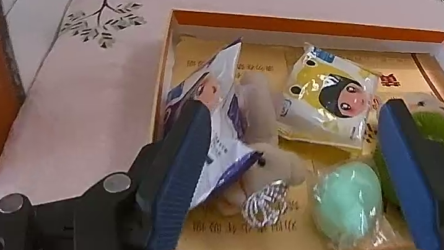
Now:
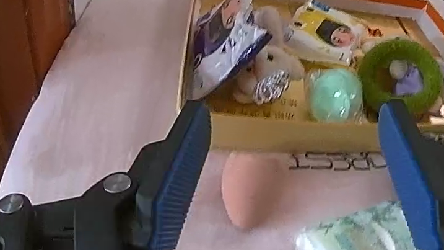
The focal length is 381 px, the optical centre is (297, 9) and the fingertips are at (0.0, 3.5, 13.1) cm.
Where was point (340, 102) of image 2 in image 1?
[355, 219]
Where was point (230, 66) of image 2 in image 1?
[210, 187]
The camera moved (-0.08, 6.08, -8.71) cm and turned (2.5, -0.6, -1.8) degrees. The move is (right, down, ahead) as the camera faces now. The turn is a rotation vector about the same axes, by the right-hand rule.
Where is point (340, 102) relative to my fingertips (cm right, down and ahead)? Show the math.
In image 1: (355, 219)
Lens distortion: too large to triangulate
Estimated depth ≈ 27.5 cm
Right of the camera ≈ 3.2 cm
Down from the camera ≈ 6.9 cm
From the fingertips = (right, down, depth) - fingertips = (3.2, 6.9, 27.5) - (0.0, 3.5, 13.1) = (3.2, 3.4, 14.4) cm
Between the fingers? no
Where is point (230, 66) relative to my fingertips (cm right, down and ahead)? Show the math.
In image 1: (210, 187)
Lens distortion: too large to triangulate
Estimated depth ≈ 26.5 cm
Right of the camera = (x - centre x) · depth / focal length = (230 - 297) · 26.5 / 381 = -4.7 cm
Down from the camera = (y - centre y) · depth / focal length = (66 - 9) · 26.5 / 381 = 4.0 cm
From the fingertips = (right, down, depth) - fingertips = (-4.7, 4.0, 26.5) - (0.0, 3.5, 13.1) = (-4.7, 0.5, 13.4) cm
Between the fingers? no
